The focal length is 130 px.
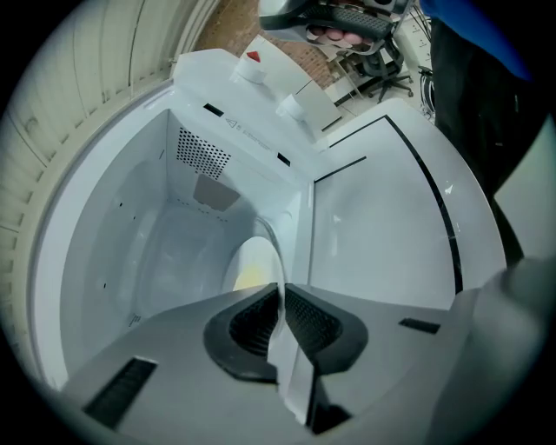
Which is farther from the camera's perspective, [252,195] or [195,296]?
[195,296]

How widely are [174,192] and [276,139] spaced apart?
9.02 inches

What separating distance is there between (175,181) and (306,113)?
230mm

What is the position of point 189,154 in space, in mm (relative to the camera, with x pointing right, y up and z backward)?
(-108, 81, -133)

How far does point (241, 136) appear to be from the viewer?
124 millimetres

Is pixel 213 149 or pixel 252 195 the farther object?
pixel 252 195

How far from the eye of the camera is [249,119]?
0.402ft

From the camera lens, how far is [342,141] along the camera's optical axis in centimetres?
20.8

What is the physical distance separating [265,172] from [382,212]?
5.54 inches

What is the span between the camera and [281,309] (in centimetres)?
10.2

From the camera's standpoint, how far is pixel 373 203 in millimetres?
133

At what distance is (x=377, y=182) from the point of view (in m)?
0.136

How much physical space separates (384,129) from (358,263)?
206mm

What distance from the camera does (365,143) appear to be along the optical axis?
0.548 feet

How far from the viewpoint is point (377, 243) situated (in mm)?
115

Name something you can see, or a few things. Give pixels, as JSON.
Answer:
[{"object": "plate", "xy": [253, 260]}]

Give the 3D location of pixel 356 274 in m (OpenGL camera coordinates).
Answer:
(0.081, -0.056, -0.119)
